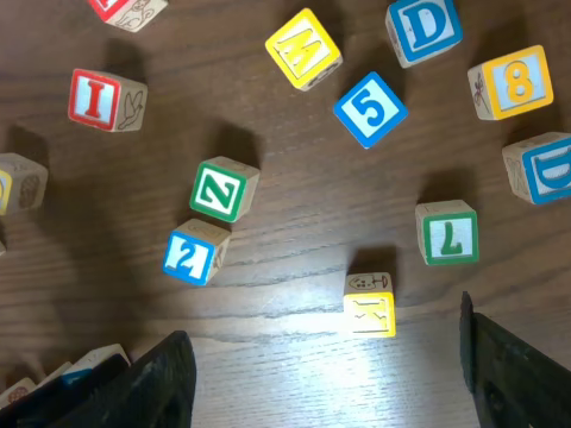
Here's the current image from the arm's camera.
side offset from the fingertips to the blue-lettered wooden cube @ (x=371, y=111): right 3 centimetres
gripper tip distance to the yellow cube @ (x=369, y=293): 14 centimetres
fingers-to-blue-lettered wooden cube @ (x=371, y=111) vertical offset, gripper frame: up 4 centimetres
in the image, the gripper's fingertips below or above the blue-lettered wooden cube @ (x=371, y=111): below
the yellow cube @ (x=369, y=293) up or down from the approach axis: down
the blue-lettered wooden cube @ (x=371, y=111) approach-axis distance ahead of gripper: 14 centimetres
